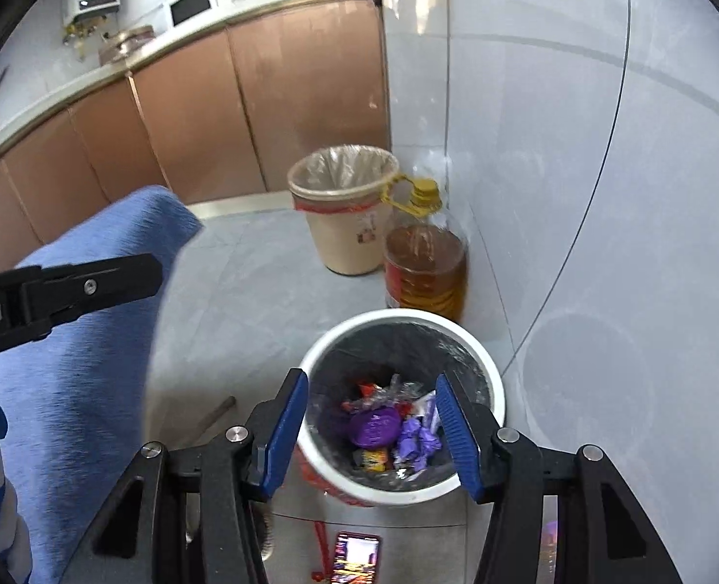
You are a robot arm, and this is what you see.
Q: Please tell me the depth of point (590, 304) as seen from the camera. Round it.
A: ~16 cm.
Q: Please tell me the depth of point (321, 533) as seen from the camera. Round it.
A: ~41 cm.
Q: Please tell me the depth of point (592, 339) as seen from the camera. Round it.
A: ~16 cm.
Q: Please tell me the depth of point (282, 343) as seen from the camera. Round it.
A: ~71 cm.
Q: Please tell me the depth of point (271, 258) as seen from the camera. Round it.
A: ~93 cm.
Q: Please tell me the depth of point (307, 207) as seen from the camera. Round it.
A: ~67 cm.
